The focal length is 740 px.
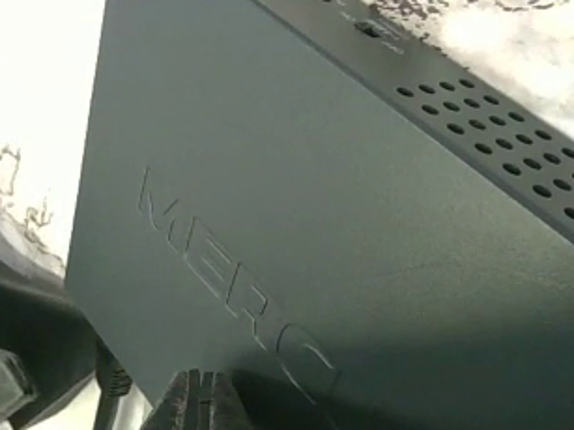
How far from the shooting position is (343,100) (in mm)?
110

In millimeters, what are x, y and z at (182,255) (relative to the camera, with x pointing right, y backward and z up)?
(-22, -150, -8)

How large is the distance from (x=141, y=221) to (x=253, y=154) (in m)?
0.043

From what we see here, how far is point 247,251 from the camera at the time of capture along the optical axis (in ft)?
0.438

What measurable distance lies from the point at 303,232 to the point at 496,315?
1.42 inches

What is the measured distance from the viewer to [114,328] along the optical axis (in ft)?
0.583

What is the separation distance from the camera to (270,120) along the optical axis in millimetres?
123

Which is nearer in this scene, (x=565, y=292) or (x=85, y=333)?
(x=565, y=292)

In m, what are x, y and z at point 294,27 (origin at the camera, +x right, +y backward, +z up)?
(0.001, -0.116, 0.028)

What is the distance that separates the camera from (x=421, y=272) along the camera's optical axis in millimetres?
105

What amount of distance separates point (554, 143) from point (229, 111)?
53 mm

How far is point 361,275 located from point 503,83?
3.8 centimetres

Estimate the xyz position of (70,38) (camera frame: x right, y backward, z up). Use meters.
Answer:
(-0.064, -0.218, 0.052)

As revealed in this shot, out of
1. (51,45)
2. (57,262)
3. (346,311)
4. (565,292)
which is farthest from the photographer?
(57,262)

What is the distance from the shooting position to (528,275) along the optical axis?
93 millimetres

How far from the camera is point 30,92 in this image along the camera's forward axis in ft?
0.802

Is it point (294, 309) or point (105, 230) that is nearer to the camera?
point (294, 309)

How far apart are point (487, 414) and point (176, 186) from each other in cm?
7.5

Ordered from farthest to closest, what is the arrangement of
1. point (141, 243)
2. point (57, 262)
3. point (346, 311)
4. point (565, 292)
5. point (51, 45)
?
point (57, 262)
point (51, 45)
point (141, 243)
point (346, 311)
point (565, 292)

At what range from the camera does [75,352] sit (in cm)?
23.5

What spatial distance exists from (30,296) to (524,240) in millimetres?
188

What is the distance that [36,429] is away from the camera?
1.015 ft

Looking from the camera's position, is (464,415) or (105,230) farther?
(105,230)
